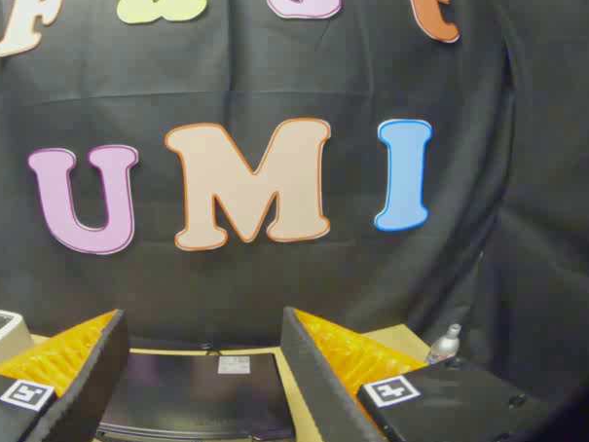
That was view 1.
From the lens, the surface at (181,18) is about 56.3 centimeters away.
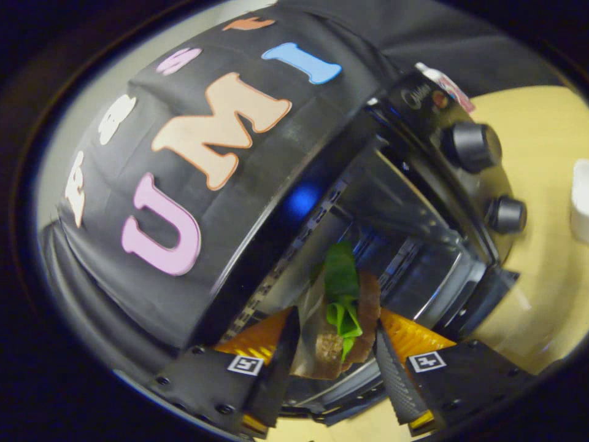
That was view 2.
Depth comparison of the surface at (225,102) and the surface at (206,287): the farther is the surface at (206,287).
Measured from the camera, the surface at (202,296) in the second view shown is 58.4 centimeters away.
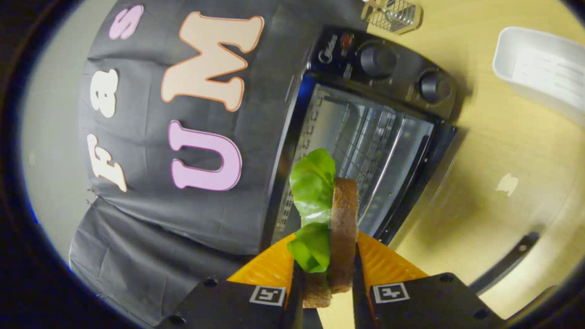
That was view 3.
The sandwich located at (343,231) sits 10.8 centimeters from the camera.
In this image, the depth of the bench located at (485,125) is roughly 15.3 centimeters.
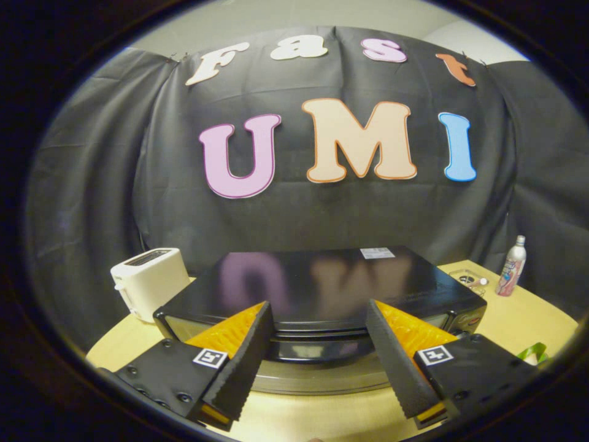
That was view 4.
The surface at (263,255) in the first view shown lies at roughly 74.6 centimeters from the camera.
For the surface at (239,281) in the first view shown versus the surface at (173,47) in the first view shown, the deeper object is the surface at (239,281) in the first view shown.
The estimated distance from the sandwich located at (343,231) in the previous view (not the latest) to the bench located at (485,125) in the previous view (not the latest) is 21.8 centimeters.
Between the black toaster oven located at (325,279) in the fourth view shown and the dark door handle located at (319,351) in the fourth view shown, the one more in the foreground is the dark door handle.
